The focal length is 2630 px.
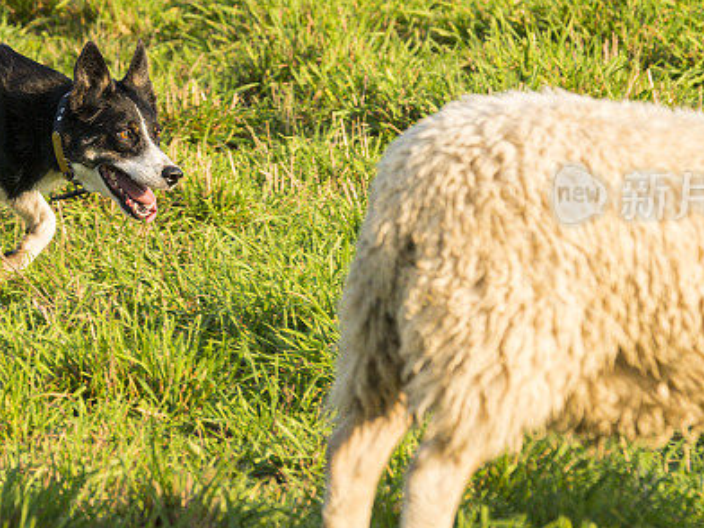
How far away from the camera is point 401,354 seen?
5.38m

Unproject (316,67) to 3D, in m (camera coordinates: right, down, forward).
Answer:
(-0.15, -0.85, 11.36)

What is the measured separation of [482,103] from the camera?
5573mm

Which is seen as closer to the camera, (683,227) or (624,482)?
(683,227)

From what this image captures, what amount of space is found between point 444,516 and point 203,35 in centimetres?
741

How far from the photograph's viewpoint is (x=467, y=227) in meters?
5.14

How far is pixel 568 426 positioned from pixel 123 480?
1.37m

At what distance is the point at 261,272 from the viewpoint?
8.38m

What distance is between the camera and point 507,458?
6228 mm

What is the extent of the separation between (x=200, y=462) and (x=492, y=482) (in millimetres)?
908

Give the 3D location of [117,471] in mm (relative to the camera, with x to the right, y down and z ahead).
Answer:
(-574, 508, 6442)

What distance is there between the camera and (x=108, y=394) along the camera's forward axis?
24.1ft

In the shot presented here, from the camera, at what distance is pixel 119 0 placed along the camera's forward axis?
1232 cm

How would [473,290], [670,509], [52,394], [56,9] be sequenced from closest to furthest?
[473,290]
[670,509]
[52,394]
[56,9]

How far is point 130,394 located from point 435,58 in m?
4.37

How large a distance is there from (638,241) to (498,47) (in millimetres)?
6176

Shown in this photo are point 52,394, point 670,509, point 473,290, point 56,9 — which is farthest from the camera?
point 56,9

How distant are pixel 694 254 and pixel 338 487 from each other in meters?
0.94

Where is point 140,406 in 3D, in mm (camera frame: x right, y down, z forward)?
(-580, 393, 7229)

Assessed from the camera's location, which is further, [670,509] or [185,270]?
[185,270]

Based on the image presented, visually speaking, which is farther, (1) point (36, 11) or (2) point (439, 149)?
(1) point (36, 11)

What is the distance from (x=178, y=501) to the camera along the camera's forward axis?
6146mm

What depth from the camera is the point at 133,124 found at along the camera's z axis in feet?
31.1
